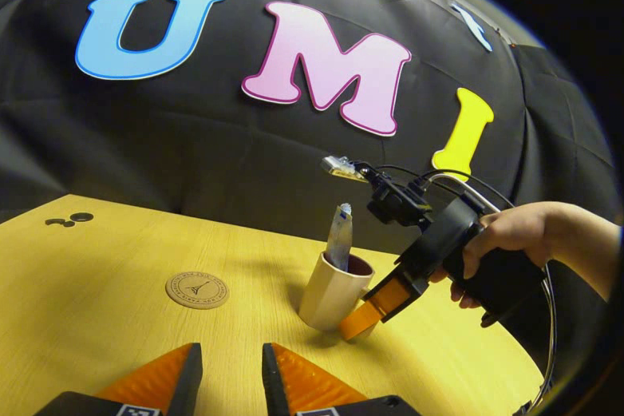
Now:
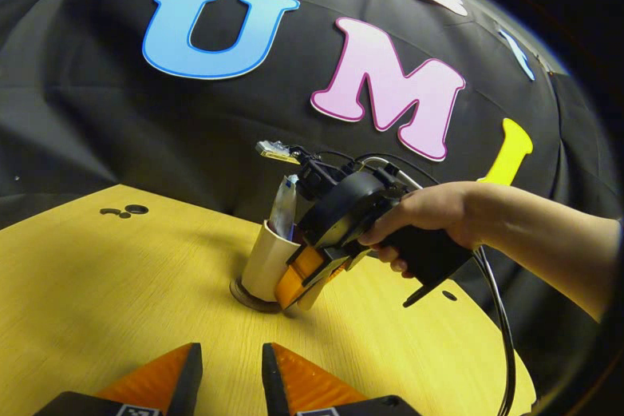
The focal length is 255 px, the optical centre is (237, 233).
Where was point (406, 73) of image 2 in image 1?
[344, 49]
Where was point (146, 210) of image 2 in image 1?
[91, 217]
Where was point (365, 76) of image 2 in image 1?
[298, 56]
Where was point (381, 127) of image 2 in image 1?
[320, 106]
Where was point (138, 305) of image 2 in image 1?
[74, 309]
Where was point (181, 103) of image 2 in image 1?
[115, 106]
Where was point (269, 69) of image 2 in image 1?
[197, 61]
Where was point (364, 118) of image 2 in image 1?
[300, 99]
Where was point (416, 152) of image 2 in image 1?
[361, 128]
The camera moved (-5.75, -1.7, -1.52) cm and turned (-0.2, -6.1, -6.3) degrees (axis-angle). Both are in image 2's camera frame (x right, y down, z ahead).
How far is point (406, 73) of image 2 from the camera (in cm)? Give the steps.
Same point in image 1: (344, 49)
Lens distortion: too large to triangulate
Depth by eye: about 35.4 cm
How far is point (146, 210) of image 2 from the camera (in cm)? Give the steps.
Same point in image 1: (91, 217)
Lens distortion: too large to triangulate
Depth by eye: about 55.3 cm
